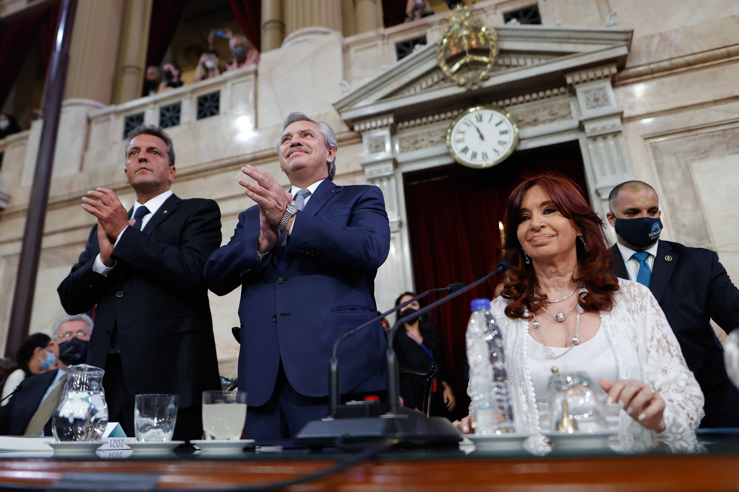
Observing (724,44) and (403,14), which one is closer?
(724,44)

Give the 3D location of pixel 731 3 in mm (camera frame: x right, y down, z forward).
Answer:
(2952, -1981, 4324)

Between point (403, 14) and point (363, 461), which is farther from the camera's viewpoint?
point (403, 14)

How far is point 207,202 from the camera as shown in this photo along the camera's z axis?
6.99 feet

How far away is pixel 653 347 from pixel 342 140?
4132mm

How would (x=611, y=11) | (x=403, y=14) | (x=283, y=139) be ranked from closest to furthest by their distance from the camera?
(x=283, y=139) → (x=611, y=11) → (x=403, y=14)

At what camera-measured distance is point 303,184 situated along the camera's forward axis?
1.91m

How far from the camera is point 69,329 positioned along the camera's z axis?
345 cm

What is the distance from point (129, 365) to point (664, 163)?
4082mm

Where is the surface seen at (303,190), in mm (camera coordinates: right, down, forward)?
(-230, -195, 1858)

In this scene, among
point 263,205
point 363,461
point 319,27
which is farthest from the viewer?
point 319,27

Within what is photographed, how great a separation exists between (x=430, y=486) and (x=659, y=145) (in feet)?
14.4

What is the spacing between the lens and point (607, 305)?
1473 mm

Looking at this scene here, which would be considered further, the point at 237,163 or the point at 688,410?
the point at 237,163

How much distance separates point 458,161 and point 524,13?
69.3 inches

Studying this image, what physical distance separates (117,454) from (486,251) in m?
4.27

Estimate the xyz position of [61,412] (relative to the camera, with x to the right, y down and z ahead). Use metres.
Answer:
(-0.66, 0.36, 1.14)

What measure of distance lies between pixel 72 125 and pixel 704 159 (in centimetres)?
679

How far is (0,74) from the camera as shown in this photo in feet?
30.0

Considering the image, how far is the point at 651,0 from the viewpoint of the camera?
15.0 feet

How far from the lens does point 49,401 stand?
2.63m

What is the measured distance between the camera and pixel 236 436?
105 centimetres

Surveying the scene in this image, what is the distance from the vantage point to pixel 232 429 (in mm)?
1050
